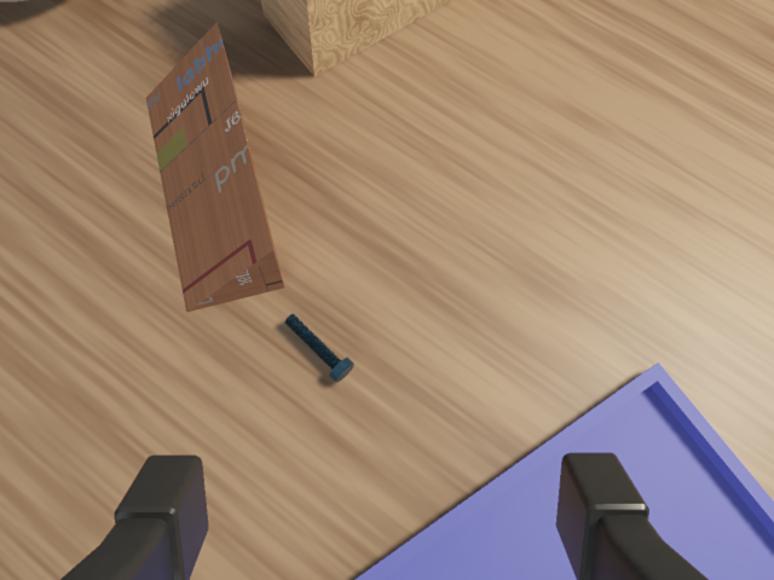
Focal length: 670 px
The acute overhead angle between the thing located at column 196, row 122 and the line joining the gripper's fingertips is 74°.
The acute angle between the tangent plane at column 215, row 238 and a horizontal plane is 42°.
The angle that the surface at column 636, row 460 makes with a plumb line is 90°.
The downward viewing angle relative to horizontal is 68°.
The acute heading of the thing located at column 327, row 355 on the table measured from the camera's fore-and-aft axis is 50°.
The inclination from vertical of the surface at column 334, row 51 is 0°.
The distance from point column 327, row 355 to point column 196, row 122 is 4 inches.
